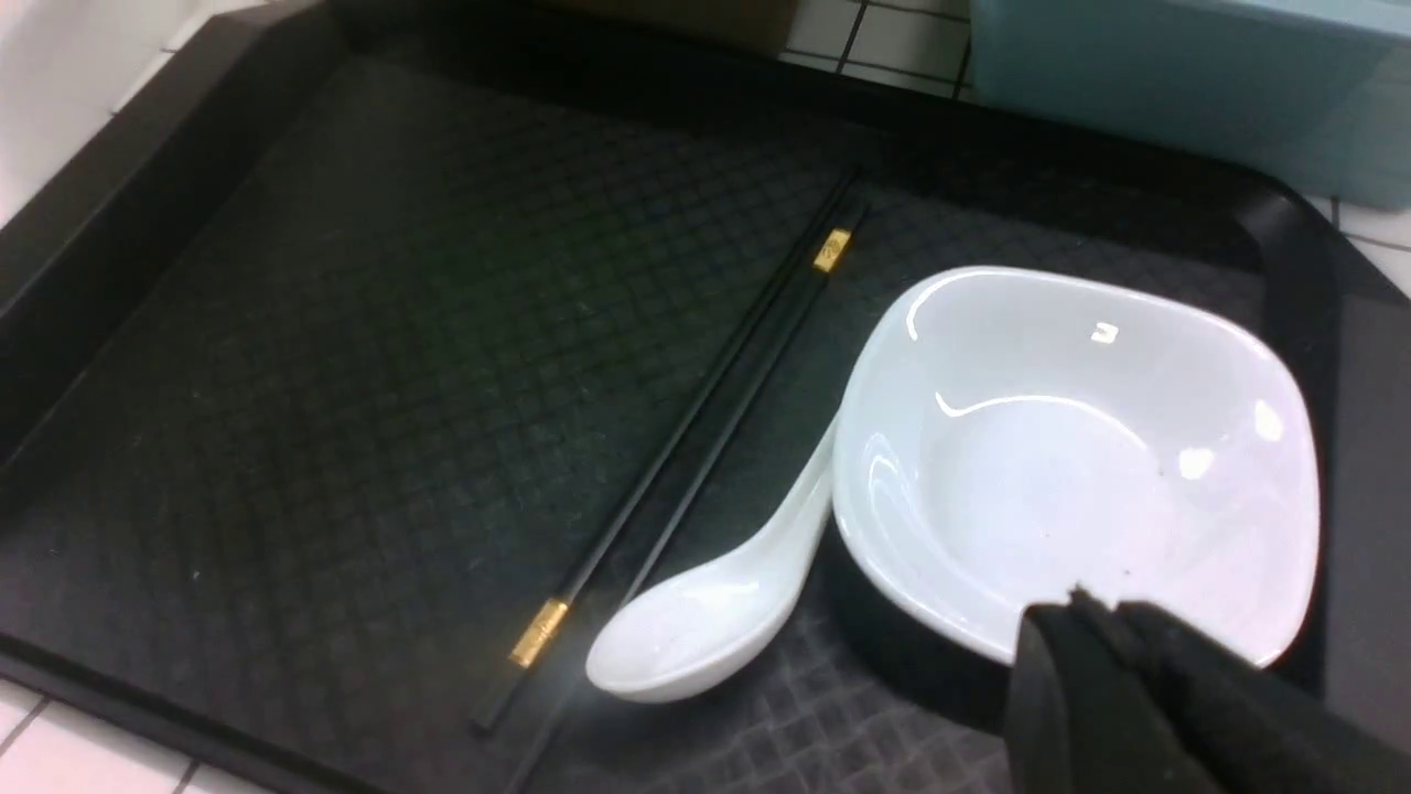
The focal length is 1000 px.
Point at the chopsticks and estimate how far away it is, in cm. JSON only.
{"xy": [696, 418], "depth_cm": 32.6}
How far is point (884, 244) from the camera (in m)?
0.364
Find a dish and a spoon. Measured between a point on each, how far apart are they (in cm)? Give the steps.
Dish: at (1057, 463), depth ≈ 30.7 cm
Spoon: at (707, 613), depth ≈ 27.3 cm
Difference in the image plane ≈ 11.4 cm
Depth difference = 30.7 − 27.3 = 3.4 cm
Distance = √(difference in the image plane² + depth difference²) = √(11.4² + 3.4²) = 11.9 cm
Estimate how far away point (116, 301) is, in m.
0.347
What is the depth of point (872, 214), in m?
0.371
